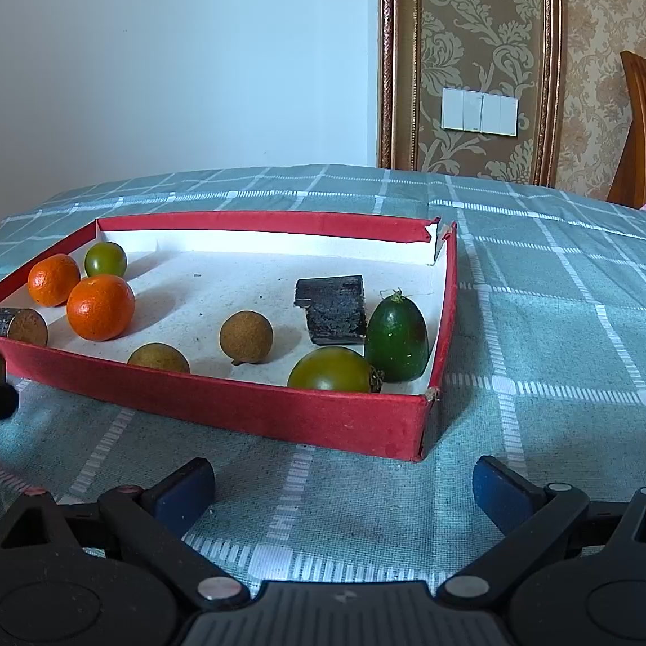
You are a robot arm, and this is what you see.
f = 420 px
Question: Can you estimate how wide the green oval fruit at (396, 347) actually is? Use centimeters.
Answer: 2.8 centimeters

Question: I need the actual distance from the white wall switch at (453, 98) to the shallow red box at (268, 248), not the on-screen one.
1. 43.2 centimeters
2. 66.1 centimeters
Answer: 2.

Question: Which of the green oval fruit at (396, 347) and the shallow red box at (268, 248) is at the front, depth-wise?
1. the shallow red box
2. the green oval fruit
Answer: 2.

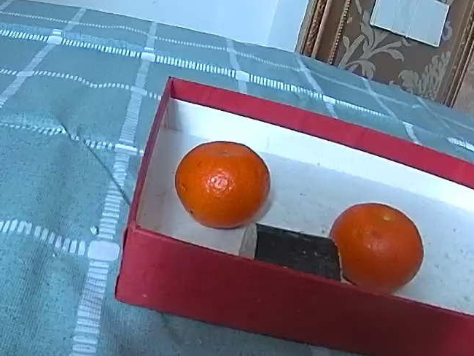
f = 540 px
Question: Can you estimate how wide the orange at (219, 180) actually is?
1. 2.3 centimeters
2. 4.5 centimeters
3. 8.6 centimeters
Answer: 2.

Question: I need the actual distance from the orange at (219, 180) to the box at (470, 214), not the on-screen one.
1. 22.9 centimeters
2. 5.2 centimeters
3. 8.6 centimeters
4. 14.0 centimeters
Answer: 1.

Question: Which of the orange at (219, 180) and the box at (470, 214) is at the front, depth-wise?
1. the box
2. the orange
Answer: 2.

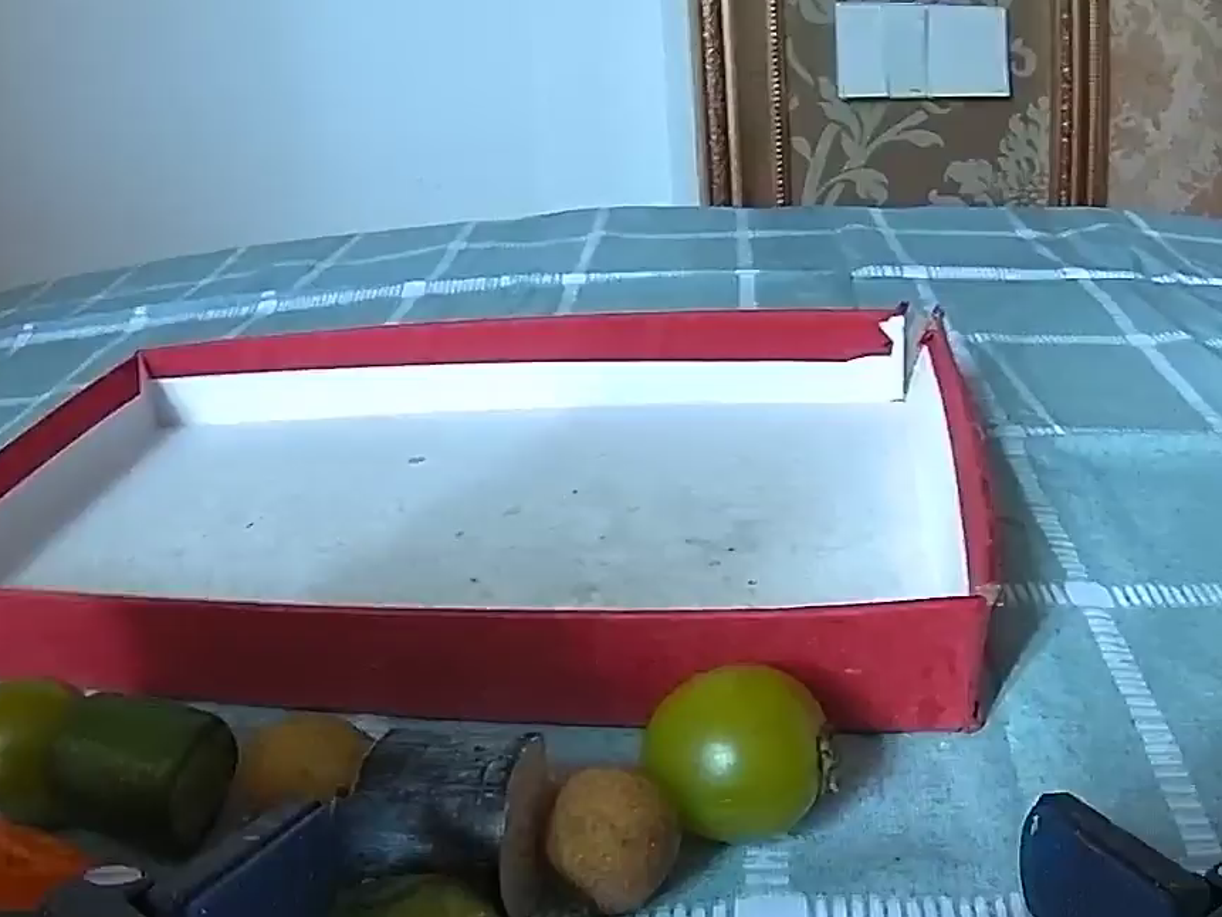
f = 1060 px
Question: Can you estimate how wide the green tomato at (734, 745) actually is?
1. 3.3 centimeters
2. 6.7 centimeters
3. 13.9 centimeters
Answer: 1.

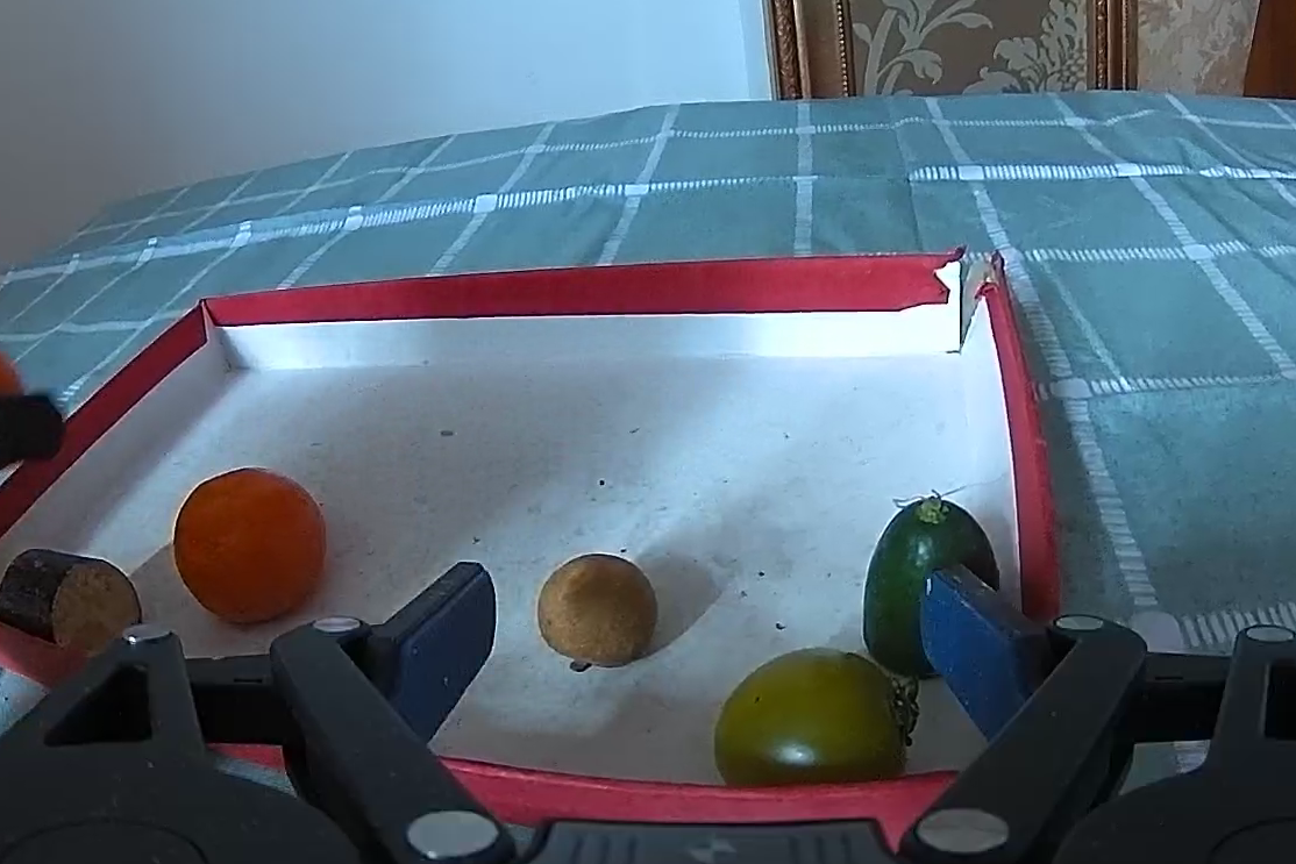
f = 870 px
Question: Can you estimate how wide the brown round fruit at (598, 611) actually is?
1. 4.1 centimeters
2. 2.7 centimeters
Answer: 2.

